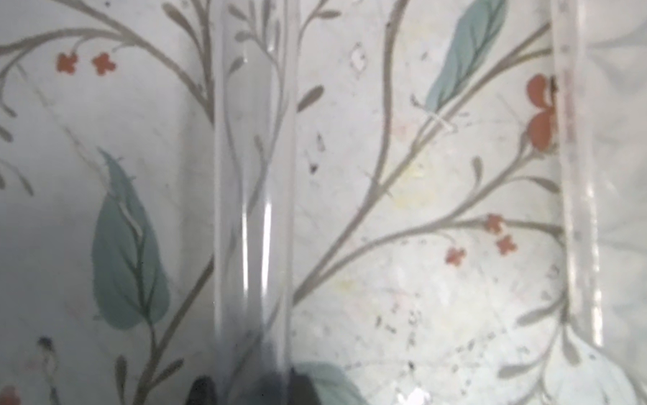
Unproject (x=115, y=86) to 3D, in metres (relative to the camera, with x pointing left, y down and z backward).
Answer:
(0.040, -0.020, -0.085)

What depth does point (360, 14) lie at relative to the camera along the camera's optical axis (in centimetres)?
9.3

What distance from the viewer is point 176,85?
8.8 centimetres

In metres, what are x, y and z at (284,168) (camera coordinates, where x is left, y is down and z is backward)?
(0.008, -0.007, -0.094)

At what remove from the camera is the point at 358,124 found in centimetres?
9.7

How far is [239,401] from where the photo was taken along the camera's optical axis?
0.10 meters

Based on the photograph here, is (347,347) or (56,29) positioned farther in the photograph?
(347,347)

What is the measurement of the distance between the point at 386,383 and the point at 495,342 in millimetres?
24

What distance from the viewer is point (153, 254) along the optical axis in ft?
0.31

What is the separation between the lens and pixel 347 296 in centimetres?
10.4

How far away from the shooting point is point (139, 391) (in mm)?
98

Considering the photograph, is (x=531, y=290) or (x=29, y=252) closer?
(x=29, y=252)

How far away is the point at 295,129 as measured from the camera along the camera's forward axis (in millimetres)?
94

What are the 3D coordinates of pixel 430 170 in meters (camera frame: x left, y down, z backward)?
(-0.021, -0.007, -0.102)

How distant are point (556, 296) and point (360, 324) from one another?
0.04 meters

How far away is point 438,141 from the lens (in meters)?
0.10

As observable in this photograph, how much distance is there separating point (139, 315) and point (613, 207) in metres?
0.10

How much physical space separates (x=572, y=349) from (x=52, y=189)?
11.1 cm

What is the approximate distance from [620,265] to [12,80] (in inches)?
4.85

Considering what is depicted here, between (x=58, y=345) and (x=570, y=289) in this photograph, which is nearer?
(x=58, y=345)

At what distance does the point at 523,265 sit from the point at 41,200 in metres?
0.10
